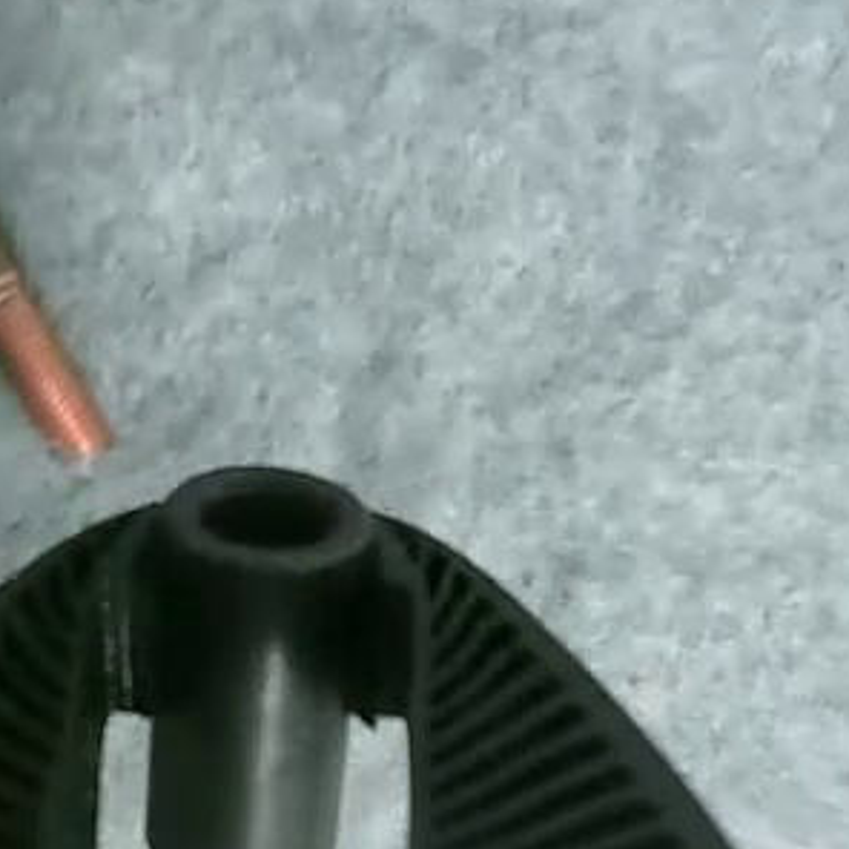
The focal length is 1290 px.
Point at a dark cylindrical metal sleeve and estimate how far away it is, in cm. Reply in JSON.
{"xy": [256, 555], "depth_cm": 11.1}
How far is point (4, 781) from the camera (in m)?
0.089
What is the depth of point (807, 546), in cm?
19.8
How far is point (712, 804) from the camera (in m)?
0.196
